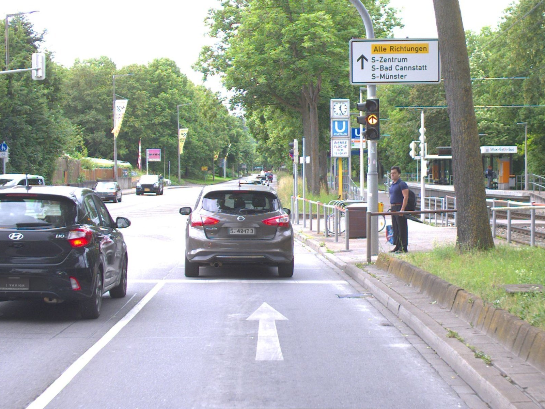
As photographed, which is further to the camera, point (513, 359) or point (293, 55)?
point (293, 55)

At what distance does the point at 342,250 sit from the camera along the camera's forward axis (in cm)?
2564

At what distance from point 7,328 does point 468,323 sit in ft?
15.7

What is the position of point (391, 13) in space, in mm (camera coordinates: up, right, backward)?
(9473, 5956, -58054)

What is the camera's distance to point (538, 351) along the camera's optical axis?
880 cm

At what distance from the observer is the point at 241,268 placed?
18518 millimetres

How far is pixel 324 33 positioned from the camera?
47.4 meters

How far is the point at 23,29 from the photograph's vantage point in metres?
70.4

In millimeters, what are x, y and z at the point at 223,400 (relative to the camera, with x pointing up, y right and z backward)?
(-1366, -341, -8185)

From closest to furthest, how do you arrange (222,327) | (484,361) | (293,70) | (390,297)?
(484,361) < (222,327) < (390,297) < (293,70)

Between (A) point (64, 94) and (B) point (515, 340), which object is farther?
(A) point (64, 94)

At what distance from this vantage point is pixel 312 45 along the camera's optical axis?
47306mm

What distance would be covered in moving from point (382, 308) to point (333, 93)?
4452 cm

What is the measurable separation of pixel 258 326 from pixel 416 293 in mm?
3157

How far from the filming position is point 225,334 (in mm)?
11773

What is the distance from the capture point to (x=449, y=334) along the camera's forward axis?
1086 cm

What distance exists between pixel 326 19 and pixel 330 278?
29.9 meters

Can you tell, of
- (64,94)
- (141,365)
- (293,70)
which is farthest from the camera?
(64,94)

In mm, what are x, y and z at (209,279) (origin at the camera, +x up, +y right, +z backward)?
(-1193, -1003, -18625)

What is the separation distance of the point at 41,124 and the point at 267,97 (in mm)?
15472

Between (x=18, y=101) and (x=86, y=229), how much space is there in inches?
2193

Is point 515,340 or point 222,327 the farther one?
point 222,327

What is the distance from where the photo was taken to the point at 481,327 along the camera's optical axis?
35.0ft
